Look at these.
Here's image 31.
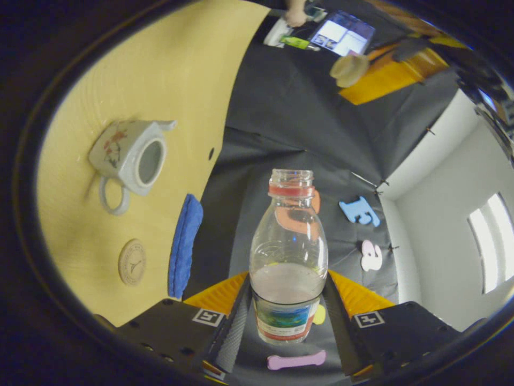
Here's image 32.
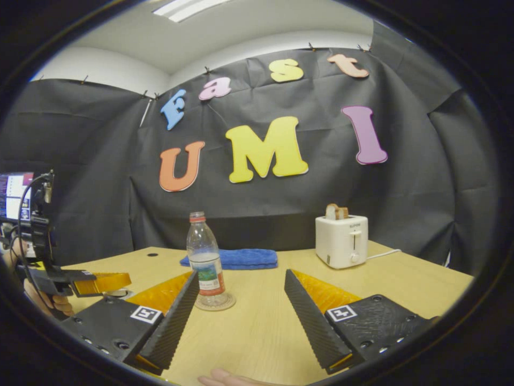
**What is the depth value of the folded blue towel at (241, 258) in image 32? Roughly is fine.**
Approx. 22 in.

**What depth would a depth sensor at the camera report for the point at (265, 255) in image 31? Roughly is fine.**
Approx. 4 in.

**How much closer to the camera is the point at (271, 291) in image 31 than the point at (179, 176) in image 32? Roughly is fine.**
31 in.

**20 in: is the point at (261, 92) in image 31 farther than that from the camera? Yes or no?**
Yes.

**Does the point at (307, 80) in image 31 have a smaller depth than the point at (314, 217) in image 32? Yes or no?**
No.

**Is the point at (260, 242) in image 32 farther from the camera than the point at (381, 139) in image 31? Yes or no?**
No.

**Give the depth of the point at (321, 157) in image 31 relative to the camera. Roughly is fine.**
Approx. 48 in.

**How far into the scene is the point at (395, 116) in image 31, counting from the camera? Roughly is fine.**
Approx. 29 in.

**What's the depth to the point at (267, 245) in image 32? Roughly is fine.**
Approx. 29 in.

